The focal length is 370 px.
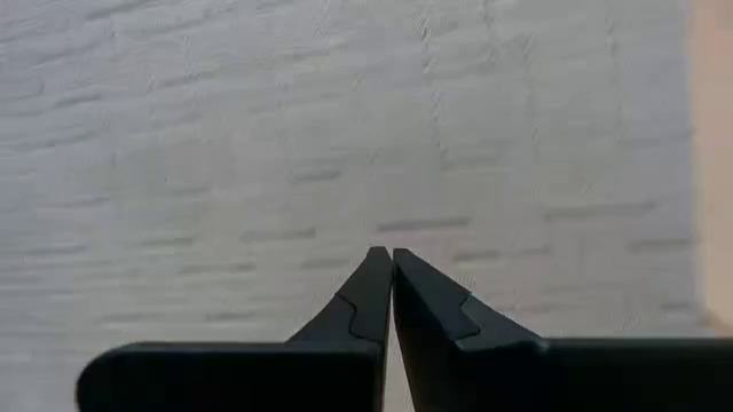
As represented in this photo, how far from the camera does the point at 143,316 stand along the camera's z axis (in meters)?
0.167

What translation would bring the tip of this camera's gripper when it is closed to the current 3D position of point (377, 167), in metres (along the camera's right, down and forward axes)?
(-0.006, -0.033, 0.026)

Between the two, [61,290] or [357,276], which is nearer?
[357,276]

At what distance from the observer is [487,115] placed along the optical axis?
0.410 feet

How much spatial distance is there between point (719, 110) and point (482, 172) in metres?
0.070

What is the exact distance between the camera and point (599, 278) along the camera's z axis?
0.122 meters

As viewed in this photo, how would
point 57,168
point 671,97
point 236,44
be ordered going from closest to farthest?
1. point 671,97
2. point 236,44
3. point 57,168

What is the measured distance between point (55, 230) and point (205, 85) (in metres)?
0.105

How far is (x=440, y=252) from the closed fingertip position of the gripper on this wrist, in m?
0.029

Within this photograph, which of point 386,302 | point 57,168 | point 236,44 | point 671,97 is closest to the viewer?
point 386,302

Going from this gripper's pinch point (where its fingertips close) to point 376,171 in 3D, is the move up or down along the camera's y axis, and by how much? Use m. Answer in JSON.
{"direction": "up", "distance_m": 0.031}

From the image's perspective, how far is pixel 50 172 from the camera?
0.561 feet

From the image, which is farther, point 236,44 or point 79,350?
point 79,350

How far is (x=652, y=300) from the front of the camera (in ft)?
0.390

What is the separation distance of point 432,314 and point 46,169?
0.195 meters

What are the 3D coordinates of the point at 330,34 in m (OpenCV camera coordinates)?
(-0.012, -0.062, 0.134)

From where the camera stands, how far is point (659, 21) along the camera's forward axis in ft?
0.364

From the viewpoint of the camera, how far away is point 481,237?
0.424 feet

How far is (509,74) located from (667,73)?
46mm

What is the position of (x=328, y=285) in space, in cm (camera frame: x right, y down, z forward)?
(-1.4, 3.1, 14.4)

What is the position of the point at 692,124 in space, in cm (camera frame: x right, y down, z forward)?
(9.9, -2.5, 11.2)

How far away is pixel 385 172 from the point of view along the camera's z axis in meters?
0.135

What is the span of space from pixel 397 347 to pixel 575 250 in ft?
0.235

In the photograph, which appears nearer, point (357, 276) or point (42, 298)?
point (357, 276)

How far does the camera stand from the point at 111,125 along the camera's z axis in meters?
0.160

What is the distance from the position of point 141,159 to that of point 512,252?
0.154 m

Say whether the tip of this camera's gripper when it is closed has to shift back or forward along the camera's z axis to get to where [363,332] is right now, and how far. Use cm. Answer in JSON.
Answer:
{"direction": "back", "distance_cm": 4.8}
